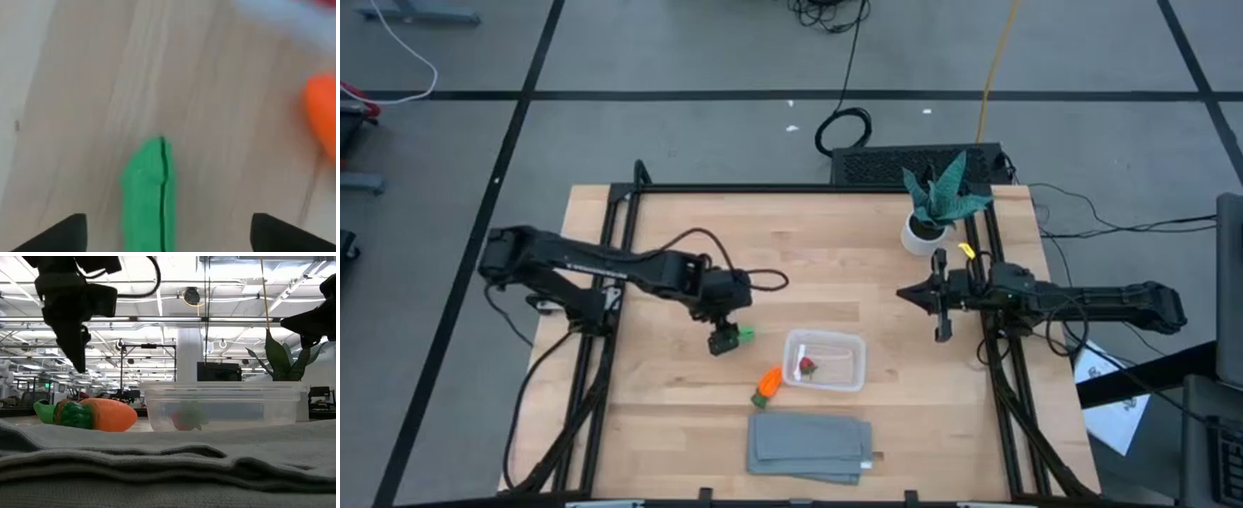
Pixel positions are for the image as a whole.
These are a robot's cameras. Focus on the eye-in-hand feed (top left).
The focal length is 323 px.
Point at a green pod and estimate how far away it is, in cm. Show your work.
Position in the image: (150, 222)
Edge pixels: (122, 223), (175, 223)
Span in the image = 175 - 122 = 53 px
Real span ~ 3.1 cm
Depth = focal length * real span / span in the image = 323 * 3.1 / 53 = 18.9 cm
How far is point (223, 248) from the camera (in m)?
0.207
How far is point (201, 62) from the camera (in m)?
0.199
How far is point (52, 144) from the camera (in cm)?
19.0
